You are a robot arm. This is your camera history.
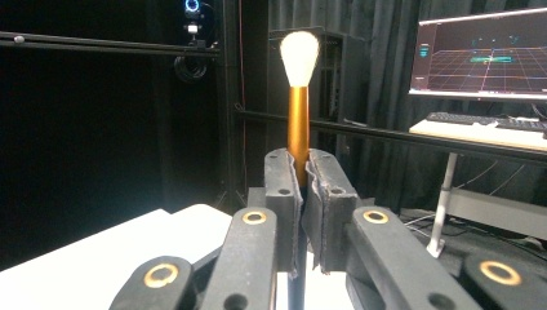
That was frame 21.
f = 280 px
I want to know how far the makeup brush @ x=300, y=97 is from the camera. The makeup brush @ x=300, y=97 sits about 10 centimeters away.
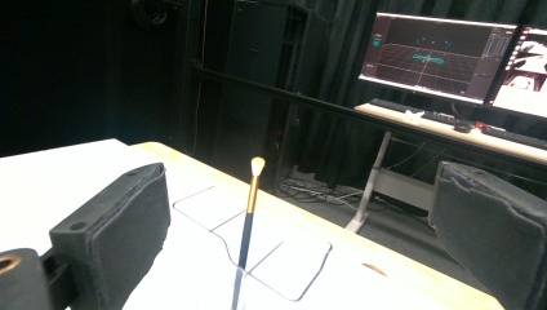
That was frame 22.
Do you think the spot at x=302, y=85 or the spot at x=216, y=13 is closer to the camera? The spot at x=216, y=13 is the nearer one.
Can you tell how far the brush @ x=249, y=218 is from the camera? Its depth is about 26 centimeters.
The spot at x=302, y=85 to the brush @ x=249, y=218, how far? Looks like 161 centimeters.
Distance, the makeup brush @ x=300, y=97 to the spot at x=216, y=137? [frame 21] Roughly 150 centimeters in a straight line.
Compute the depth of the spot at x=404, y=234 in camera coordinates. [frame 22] The depth is 177 centimeters.
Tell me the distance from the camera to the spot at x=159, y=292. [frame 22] That's 27 centimeters.
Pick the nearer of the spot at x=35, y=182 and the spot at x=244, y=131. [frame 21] Going with the spot at x=35, y=182.
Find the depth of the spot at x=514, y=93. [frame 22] Close to 125 centimeters.
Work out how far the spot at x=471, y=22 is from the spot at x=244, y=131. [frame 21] They're about 114 centimeters apart.
